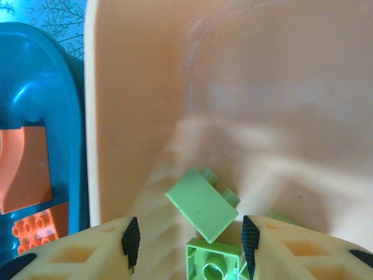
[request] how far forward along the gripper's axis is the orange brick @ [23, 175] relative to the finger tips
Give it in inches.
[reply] Roughly 3.1 inches ahead of the tips.
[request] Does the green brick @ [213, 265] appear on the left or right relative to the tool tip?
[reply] right
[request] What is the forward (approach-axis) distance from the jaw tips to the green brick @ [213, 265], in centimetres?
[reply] It's 1.7 centimetres.
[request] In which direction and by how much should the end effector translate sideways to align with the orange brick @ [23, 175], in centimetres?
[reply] 12.8 centimetres left, approximately.
